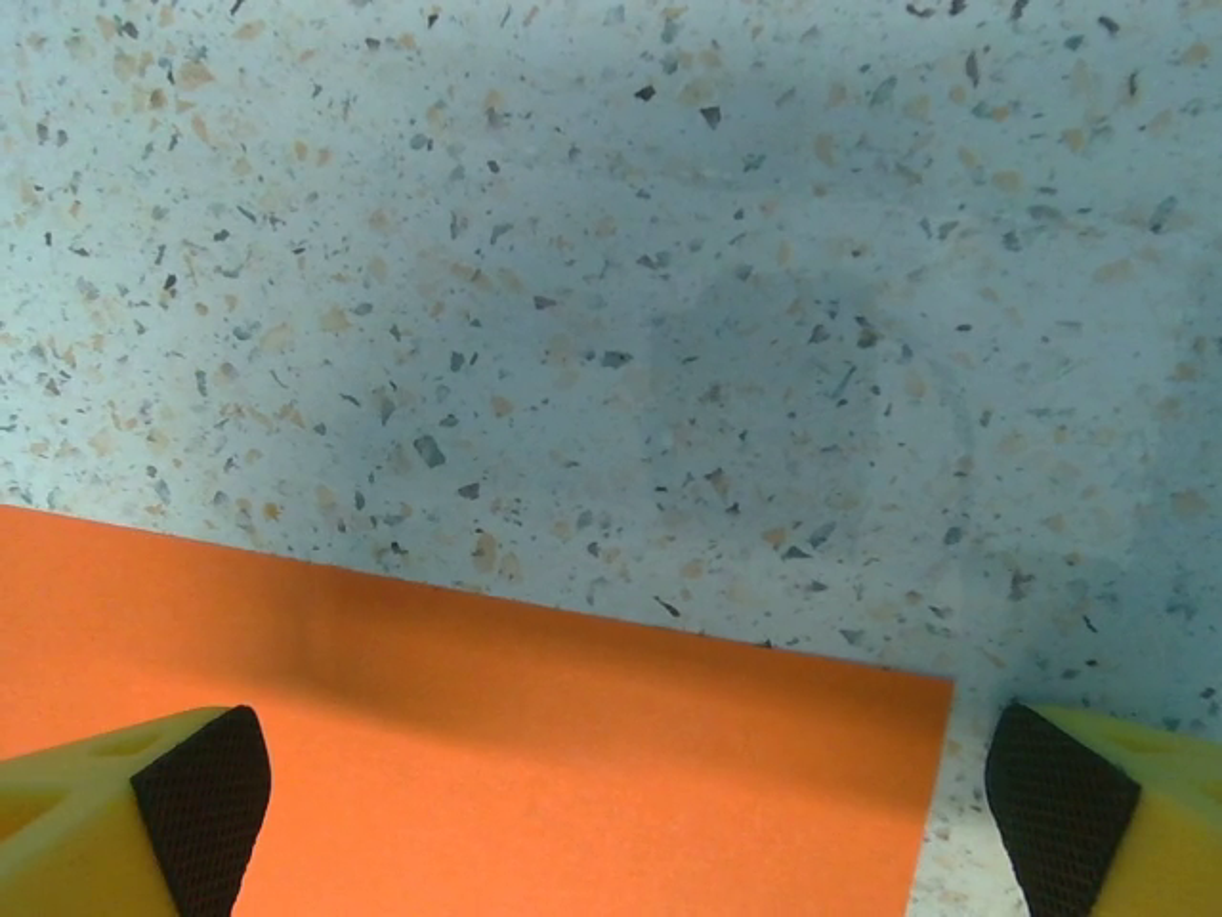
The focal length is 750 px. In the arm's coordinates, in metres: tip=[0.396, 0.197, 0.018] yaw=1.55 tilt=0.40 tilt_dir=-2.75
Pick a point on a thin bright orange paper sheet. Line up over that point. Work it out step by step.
Thin bright orange paper sheet: pixel (485, 755)
Spot straight below the gripper: (634, 716)
Error right in the picture ≈ -0.022 m
Error up in the picture ≈ -0.007 m
Picture right, in the arm's axes = (cos(yaw), sin(yaw)) = (cos(1.55), sin(1.55)) = (0.021, 1.000)
Picture up, in the arm's axes = (-sin(yaw), cos(yaw)) = (-1.000, 0.021)
Move = error right × picture right + error up × picture up = -0.022 × (0.021, 1.000) + (-0.007) × (-1.000, 0.021) = (0.007, -0.022) m
Target = tip + move = (0.396, 0.197) + (0.007, -0.022) = (0.403, 0.175) m
Distance to move = √(0.007² + (-0.022)²) = 0.023 m
Lined up before moving (within 0.02 m)? 0.023 ≥ 0.02, so no
